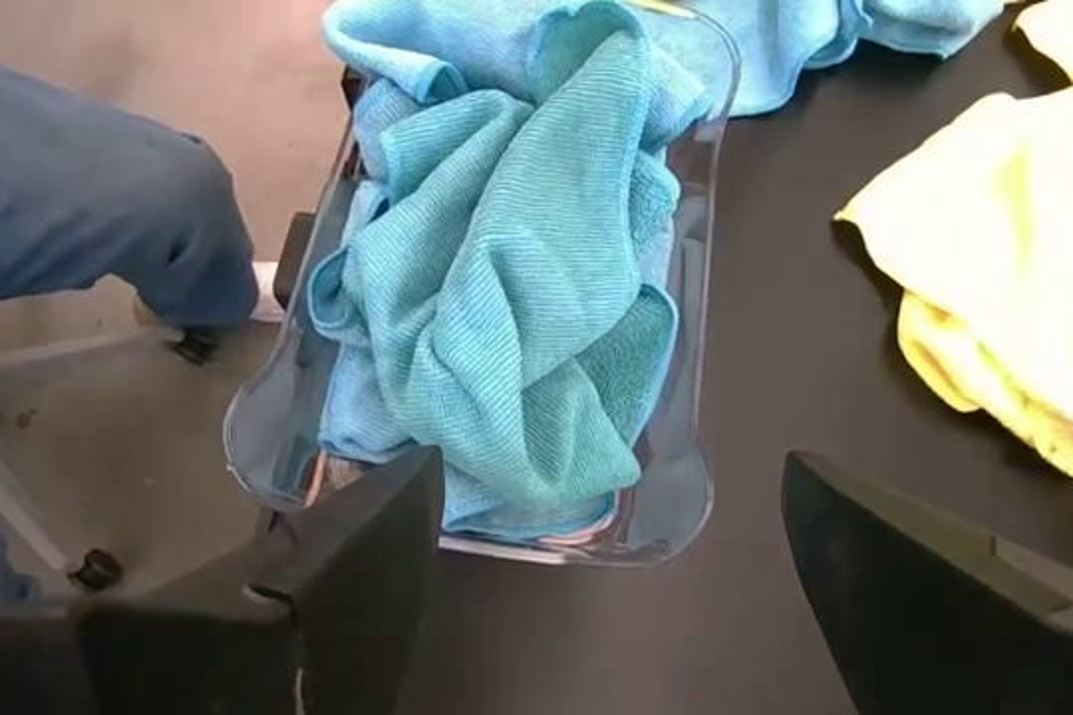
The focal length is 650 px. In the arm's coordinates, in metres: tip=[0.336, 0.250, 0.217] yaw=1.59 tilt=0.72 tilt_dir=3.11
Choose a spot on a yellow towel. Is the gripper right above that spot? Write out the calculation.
Yellow towel: pixel (1022, 221)
Where the gripper would land: (572, 547)
Offset right in the image ≈ 0.262 m
Offset up in the image ≈ 0.183 m
Image right, in the arm's axes = (cos(yaw), sin(yaw)) = (cos(1.59), sin(1.59)) = (-0.019, 1.000)
Image up, in the arm's axes = (-sin(yaw), cos(yaw)) = (-1.000, -0.019)
Move = offset right · image right + offset up · image up = 0.262 · (-0.019, 1.000) + 0.183 · (-1.000, -0.019) = (-0.188, 0.259) m
New position = tip + move = (0.336, 0.250) + (-0.188, 0.259) = (0.148, 0.509) m
Length of the move = √((-0.188)² + 0.259²) = 0.320 m
Lined up (within 0.02 m)? 0.320 ≥ 0.02, so no
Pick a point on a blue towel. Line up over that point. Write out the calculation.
Blue towel: pixel (487, 296)
Where the gripper would land: (572, 547)
Offset right in the image ≈ -0.032 m
Offset up in the image ≈ 0.080 m
Image right, in the arm's axes = (cos(yaw), sin(yaw)) = (cos(1.59), sin(1.59)) = (-0.019, 1.000)
Image up, in the arm's axes = (-sin(yaw), cos(yaw)) = (-1.000, -0.019)
Move = offset right · image right + offset up · image up = -0.032 · (-0.019, 1.000) + 0.080 · (-1.000, -0.019) = (-0.079, -0.034) m
New position = tip + move = (0.336, 0.250) + (-0.079, -0.034) = (0.257, 0.216) m
Length of the move = √((-0.079)² + (-0.034)²) = 0.086 m
Lined up already (within 0.02 m)? 0.086 ≥ 0.02, so no
